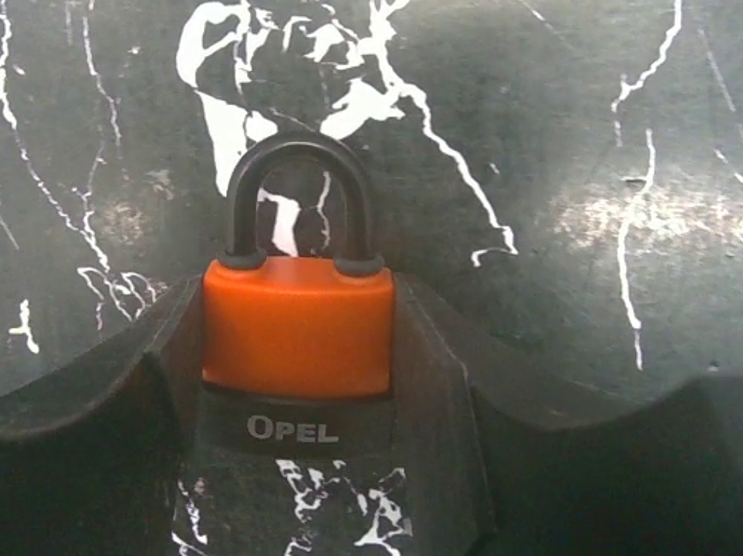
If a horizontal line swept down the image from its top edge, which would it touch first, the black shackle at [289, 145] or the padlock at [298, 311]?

the black shackle

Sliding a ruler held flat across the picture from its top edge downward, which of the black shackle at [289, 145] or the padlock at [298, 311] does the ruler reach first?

the black shackle

